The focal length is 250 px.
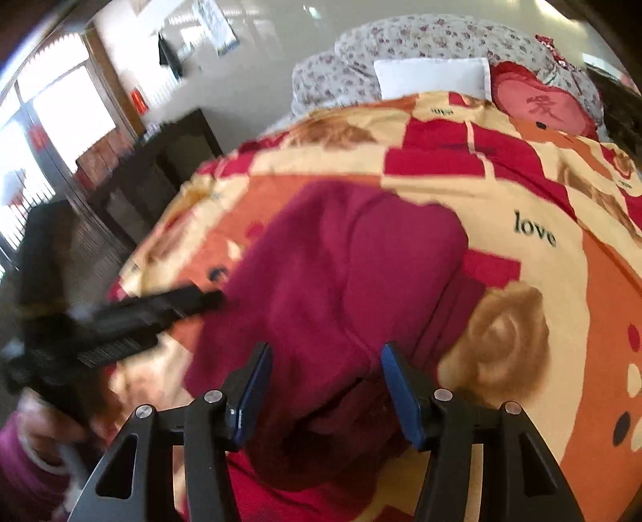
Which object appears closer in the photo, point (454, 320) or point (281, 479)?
point (281, 479)

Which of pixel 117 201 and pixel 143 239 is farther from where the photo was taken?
pixel 143 239

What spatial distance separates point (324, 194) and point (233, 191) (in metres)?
0.273

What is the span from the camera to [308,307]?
0.549 feet

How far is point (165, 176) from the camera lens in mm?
1957

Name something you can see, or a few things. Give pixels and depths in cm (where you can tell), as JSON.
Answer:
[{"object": "maroon garment", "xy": [341, 262], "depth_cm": 18.7}, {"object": "magenta sleeve", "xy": [20, 470]}]

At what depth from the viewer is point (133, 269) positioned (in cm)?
40.5

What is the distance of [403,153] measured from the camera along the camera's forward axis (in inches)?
11.49

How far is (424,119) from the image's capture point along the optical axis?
393 mm

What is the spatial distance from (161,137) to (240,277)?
164.5cm

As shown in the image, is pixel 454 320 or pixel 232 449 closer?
pixel 232 449

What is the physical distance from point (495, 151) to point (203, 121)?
1.880 metres

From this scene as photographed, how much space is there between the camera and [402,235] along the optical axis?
17.1cm

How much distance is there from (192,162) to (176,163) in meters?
0.248

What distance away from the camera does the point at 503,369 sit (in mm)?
146

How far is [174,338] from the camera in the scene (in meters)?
0.275

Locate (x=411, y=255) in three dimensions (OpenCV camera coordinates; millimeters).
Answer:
(61, -19, 159)

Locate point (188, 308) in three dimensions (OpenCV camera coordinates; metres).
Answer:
(-0.087, 0.017, 0.144)
